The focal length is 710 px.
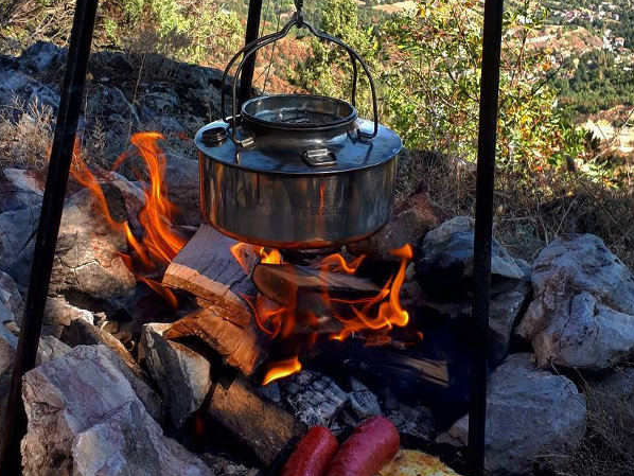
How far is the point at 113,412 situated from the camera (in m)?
2.51

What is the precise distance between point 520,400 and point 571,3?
76.2 feet

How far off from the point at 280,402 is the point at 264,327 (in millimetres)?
358

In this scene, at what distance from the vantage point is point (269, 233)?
212cm

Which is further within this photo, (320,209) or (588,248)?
(588,248)

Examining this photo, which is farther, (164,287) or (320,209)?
(164,287)

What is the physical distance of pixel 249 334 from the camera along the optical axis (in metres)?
3.14

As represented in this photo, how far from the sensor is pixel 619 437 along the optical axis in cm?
318

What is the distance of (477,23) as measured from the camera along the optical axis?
304 inches

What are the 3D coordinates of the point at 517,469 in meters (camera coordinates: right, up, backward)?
(0.89, -1.03, -3.18)

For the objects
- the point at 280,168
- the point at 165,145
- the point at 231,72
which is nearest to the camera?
the point at 280,168

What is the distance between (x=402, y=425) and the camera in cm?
326

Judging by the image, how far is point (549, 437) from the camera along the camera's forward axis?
318cm

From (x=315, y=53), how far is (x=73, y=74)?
1772 cm

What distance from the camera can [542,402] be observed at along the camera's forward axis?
10.6ft

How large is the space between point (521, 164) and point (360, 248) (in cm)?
415

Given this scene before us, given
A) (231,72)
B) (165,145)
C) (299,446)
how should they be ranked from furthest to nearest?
(231,72) > (165,145) > (299,446)

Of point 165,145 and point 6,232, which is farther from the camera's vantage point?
point 165,145

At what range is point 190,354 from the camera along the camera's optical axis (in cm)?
311

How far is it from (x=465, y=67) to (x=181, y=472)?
6154 mm

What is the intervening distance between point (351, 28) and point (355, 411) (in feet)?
51.3

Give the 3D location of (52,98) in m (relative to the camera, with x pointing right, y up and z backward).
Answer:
(-2.52, 1.34, -6.83)

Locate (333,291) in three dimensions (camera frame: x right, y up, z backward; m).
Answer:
(0.08, -0.25, -3.35)
